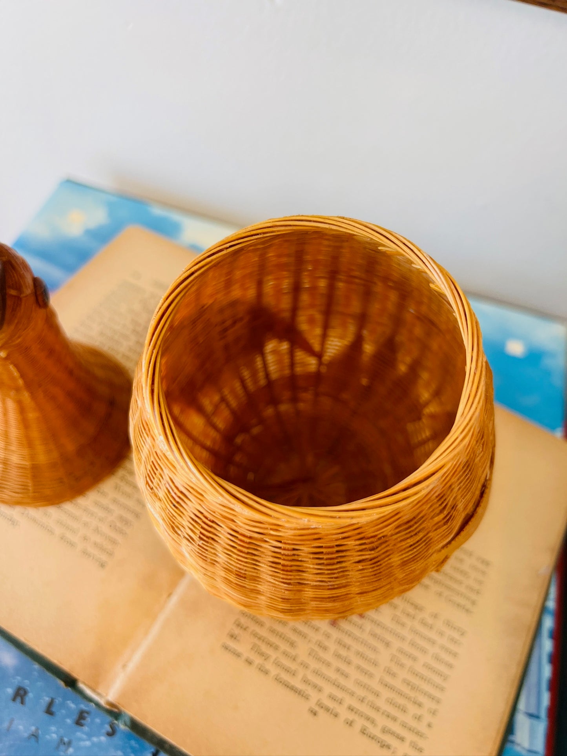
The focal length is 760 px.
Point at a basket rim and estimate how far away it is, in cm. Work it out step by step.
Pixel: (346, 509)
Opposite edges: (141, 361), (482, 382)
Span in the image = sqrt((482 - 141)^2 + (382 - 361)^2) = 342 px
True span ≈ 9.9 cm
Depth = focal length * true span / span in the image = 760 * 9.9 / 342 = 22.0 cm
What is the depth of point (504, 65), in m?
0.271
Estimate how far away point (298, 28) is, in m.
0.284
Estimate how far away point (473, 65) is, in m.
0.275
